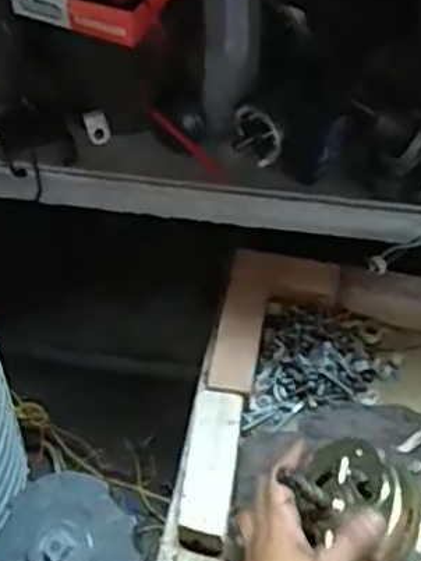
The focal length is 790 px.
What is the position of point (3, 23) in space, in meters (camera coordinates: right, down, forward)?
(-0.189, -0.235, 0.705)

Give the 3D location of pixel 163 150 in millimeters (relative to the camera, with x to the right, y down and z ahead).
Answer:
(-49, -137, 823)

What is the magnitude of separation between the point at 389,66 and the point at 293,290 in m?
0.25

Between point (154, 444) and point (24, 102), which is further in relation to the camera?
point (154, 444)

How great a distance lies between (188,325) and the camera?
1053 millimetres

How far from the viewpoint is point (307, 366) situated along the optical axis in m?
0.72

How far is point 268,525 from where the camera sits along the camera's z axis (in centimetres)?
54.9

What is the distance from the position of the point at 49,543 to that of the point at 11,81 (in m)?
0.47

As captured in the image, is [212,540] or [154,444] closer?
[212,540]

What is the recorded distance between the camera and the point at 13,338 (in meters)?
1.09

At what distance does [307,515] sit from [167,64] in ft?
1.45

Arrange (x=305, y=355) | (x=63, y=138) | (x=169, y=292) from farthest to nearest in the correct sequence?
1. (x=169, y=292)
2. (x=63, y=138)
3. (x=305, y=355)

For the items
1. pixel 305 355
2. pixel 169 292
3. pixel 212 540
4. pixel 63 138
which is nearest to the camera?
pixel 212 540

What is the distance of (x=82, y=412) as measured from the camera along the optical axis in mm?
1091

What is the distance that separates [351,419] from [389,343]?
0.11 metres

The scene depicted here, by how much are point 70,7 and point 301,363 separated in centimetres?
37.5

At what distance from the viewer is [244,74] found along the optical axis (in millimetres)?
778

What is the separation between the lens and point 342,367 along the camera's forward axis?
74.0cm

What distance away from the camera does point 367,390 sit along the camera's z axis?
745 millimetres

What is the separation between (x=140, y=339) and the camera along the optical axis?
42.22 inches

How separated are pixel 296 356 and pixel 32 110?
362 mm

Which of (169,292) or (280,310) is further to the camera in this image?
(169,292)

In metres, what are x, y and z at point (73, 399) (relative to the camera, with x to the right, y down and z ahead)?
(-0.188, 0.162, 1.094)
